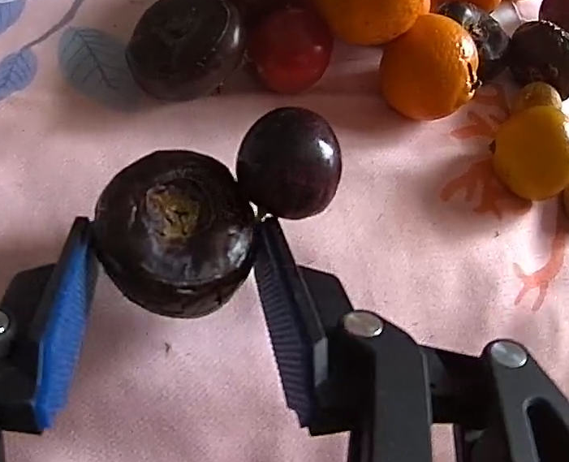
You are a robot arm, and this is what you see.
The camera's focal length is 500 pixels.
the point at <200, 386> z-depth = 0.13 metres.
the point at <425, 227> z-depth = 0.17 metres.
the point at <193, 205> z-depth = 0.12 metres.
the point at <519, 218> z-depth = 0.19 metres.
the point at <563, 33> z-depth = 0.19 metres.
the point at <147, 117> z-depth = 0.16 metres.
